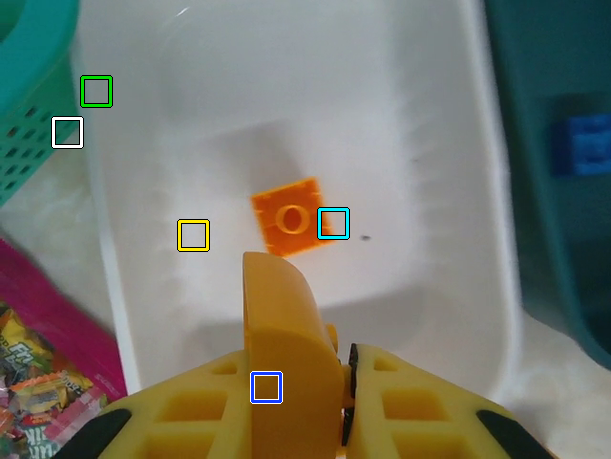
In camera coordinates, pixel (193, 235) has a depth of 21.0 cm.
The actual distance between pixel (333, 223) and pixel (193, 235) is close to 7.9 cm.
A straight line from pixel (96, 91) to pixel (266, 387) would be 13.4 cm long.
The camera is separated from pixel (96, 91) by 14.5 cm.
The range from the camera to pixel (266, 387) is 6.9 cm.
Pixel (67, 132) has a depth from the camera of 19.4 cm.
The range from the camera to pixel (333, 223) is 21.5 cm.
